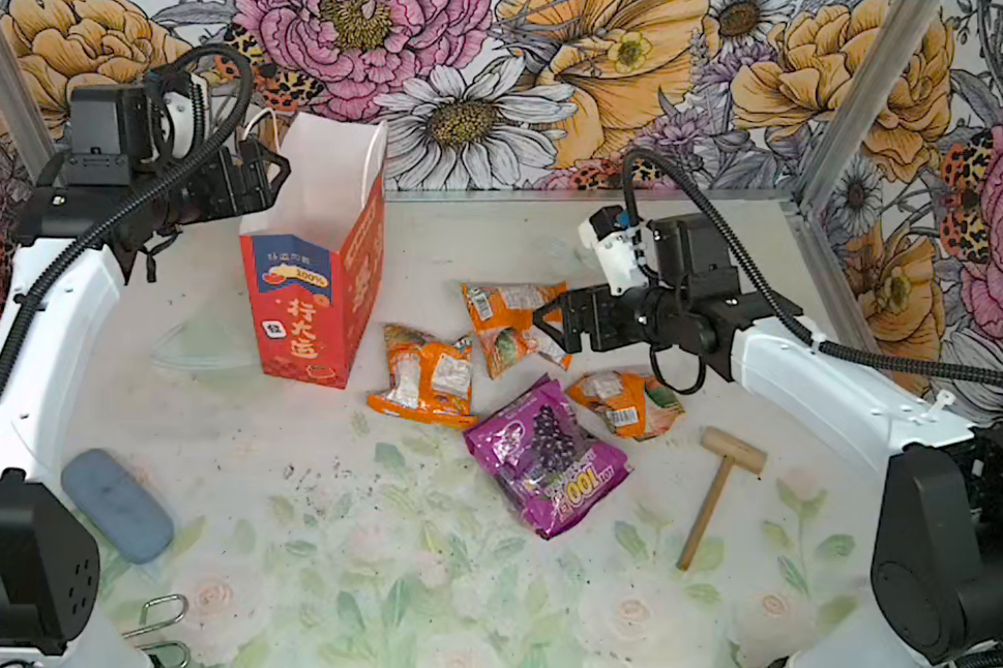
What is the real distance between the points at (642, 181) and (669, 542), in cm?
59.8
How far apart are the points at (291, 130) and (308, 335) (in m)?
0.24
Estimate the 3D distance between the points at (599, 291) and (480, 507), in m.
0.30
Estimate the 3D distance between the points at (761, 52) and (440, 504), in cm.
74.8
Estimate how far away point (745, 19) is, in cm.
104.3
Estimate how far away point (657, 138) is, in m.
1.20
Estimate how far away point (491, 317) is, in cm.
102.1
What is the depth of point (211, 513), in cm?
91.0
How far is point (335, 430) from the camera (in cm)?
98.4
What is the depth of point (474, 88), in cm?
112.5
